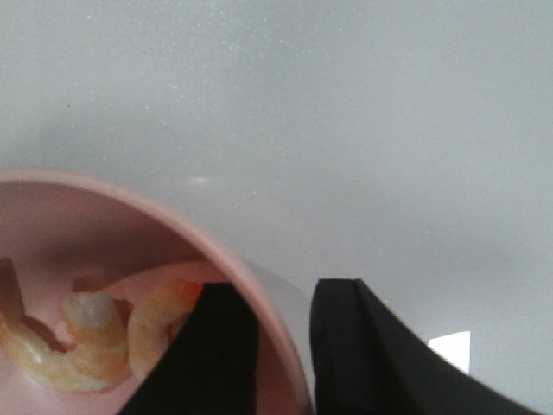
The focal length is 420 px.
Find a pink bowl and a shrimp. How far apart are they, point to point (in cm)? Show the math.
Pink bowl: at (73, 229), depth: about 14.9 cm
Shrimp: at (174, 297), depth: about 14.9 cm
Gap in the image plane: about 4.2 cm
Depth gap = 14.9 - 14.9 = 0.0 cm
Straight-line distance = sqrt(gap in the image plane^2 + depth gap^2) = sqrt(4.2^2 + 0.0^2) = 4.2 cm
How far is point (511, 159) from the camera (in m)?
0.14
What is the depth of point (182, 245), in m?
0.15
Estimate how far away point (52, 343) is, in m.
0.15
